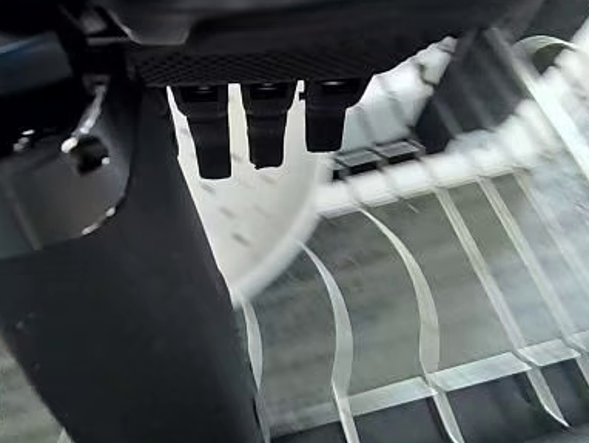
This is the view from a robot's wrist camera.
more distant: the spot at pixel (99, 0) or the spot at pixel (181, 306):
the spot at pixel (181, 306)
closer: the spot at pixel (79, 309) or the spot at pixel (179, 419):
the spot at pixel (79, 309)
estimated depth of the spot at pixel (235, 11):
0.049 m
